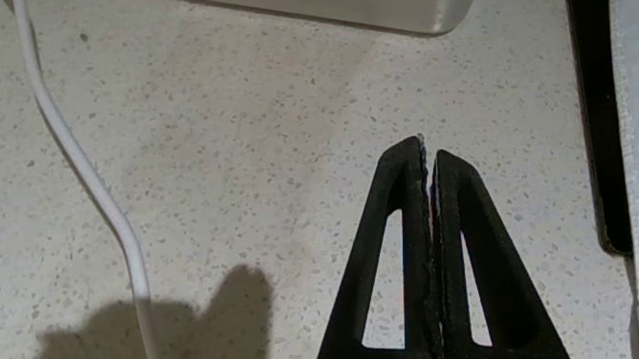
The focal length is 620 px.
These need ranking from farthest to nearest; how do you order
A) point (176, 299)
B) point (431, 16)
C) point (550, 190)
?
point (431, 16)
point (550, 190)
point (176, 299)

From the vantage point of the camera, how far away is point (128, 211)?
13.11 inches

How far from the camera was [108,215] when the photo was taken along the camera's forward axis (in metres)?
0.331

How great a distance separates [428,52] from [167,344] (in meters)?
0.241

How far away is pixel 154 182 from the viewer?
0.343m

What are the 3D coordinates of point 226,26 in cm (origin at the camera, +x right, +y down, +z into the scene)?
(-6.0, -10.0, 41.3)

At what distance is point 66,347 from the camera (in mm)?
294

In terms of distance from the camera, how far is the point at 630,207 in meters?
0.330

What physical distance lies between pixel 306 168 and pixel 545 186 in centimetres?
13.6

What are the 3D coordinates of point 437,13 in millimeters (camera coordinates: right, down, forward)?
(74, -103, 385)

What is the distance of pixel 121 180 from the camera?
0.344 metres

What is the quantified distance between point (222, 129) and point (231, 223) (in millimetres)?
63

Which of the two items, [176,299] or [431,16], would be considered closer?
[176,299]

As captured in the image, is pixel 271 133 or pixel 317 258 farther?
pixel 271 133

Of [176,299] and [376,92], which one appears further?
[376,92]

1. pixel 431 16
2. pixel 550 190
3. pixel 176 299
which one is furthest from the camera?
pixel 431 16

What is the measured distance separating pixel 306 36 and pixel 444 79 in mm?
94

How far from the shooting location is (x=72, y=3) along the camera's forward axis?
1.383 ft

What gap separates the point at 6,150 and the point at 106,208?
2.86 inches

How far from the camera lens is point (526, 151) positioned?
0.360 metres

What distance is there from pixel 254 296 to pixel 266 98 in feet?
0.420

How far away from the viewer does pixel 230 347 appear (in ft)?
0.960

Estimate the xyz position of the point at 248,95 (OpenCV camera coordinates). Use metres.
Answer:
(-0.042, -0.051, 0.380)
